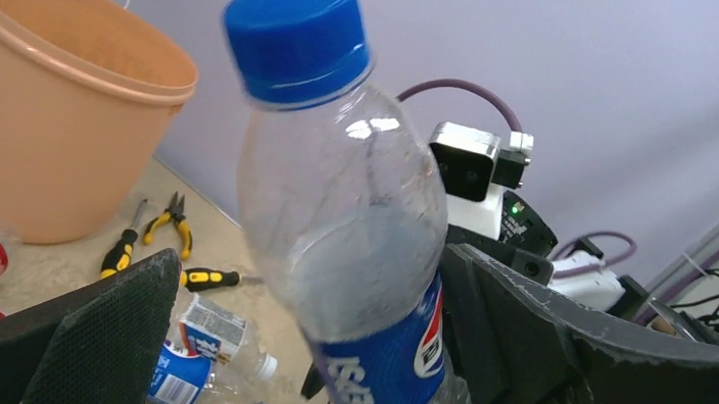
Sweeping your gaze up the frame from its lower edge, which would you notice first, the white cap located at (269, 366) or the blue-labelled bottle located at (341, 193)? The white cap.
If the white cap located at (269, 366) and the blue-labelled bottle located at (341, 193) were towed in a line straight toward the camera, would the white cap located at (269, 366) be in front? No.
